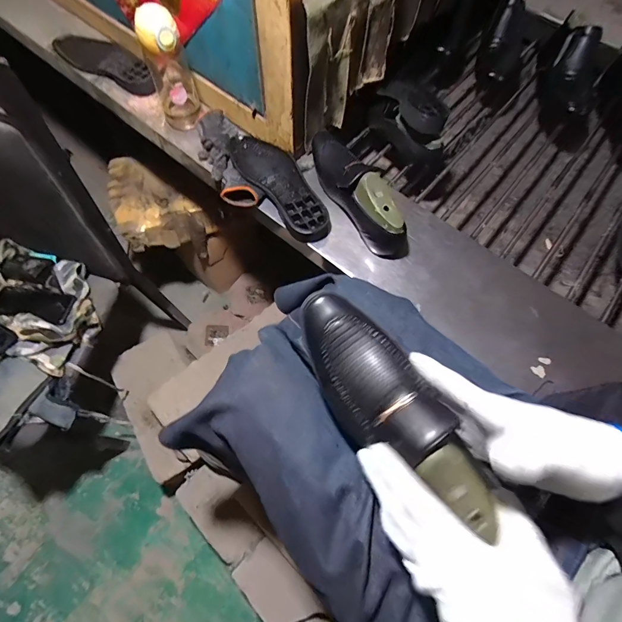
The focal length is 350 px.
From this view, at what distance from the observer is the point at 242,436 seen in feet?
1.28

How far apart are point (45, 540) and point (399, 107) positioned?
147.5 centimetres

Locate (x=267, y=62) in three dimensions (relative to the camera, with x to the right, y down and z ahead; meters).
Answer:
(-0.068, -0.389, 0.546)

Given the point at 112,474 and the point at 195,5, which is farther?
the point at 112,474

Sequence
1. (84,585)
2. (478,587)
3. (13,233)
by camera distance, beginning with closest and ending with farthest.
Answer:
(478,587) < (13,233) < (84,585)

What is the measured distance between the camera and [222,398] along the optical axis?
40.3 centimetres

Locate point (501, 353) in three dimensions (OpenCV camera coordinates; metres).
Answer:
(0.307, 0.069, 0.562)

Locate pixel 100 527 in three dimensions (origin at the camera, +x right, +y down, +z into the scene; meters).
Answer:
(-0.627, 0.645, 1.037)

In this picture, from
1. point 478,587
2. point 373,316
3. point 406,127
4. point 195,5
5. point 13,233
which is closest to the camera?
point 478,587

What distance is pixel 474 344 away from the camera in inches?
22.37

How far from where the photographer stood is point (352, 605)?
33.3 centimetres

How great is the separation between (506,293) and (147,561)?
1173 millimetres

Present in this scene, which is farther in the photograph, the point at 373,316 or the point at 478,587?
the point at 373,316

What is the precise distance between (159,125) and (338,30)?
1.360 ft

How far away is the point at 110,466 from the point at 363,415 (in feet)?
3.63

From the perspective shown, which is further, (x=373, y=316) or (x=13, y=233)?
(x=13, y=233)

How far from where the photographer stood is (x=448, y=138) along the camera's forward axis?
3.081ft

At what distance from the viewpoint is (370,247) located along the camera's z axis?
610mm

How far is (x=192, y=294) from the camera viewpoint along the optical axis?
4.388ft

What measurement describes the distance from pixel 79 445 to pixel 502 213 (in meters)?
1.37

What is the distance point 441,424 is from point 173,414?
2.623 ft

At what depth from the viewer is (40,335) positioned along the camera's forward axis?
0.76 m

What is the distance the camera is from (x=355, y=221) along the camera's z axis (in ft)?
2.07
